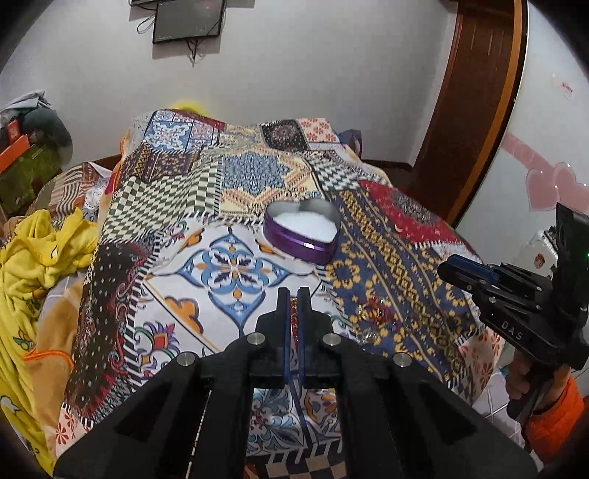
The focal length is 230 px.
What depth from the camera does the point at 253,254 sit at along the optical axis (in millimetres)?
243

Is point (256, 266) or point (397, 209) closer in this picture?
point (256, 266)

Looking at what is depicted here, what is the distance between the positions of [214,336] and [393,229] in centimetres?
29.6

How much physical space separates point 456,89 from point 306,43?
4.374ft

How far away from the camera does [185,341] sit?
15.3 cm

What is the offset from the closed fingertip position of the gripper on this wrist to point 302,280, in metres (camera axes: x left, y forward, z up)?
(-0.008, 0.096, -0.009)

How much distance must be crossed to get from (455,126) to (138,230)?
215.8 cm

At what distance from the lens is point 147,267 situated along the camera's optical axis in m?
0.199

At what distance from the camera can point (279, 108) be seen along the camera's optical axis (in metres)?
1.338

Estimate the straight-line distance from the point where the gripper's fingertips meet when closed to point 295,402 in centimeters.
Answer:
8.5

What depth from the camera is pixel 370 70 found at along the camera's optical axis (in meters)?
1.276

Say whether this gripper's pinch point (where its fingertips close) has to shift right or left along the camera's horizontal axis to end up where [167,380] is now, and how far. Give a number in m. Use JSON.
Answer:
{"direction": "left", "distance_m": 0.040}

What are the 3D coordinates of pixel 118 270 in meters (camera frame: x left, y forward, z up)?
(0.206, 0.203, -0.039)

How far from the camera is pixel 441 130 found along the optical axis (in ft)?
5.121

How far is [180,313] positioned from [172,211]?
0.195m

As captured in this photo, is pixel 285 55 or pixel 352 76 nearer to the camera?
pixel 285 55

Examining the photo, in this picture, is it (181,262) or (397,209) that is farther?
(397,209)

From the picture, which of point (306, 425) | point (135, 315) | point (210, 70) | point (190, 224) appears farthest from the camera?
point (210, 70)

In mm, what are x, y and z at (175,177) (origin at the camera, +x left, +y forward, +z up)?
(243, 404, 122)

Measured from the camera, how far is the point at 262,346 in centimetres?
7.4

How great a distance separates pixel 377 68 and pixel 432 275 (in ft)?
5.652

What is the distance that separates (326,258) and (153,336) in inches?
7.90

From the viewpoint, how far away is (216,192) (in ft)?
1.080

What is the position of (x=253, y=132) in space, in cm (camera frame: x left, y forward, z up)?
(15.4, 77.0, 39.0)

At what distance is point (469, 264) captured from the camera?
16.9cm

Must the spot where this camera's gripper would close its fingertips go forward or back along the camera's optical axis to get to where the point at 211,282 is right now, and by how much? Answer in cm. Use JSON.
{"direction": "forward", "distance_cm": 5.4}

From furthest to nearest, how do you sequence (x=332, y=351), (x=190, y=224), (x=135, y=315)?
(x=190, y=224), (x=135, y=315), (x=332, y=351)
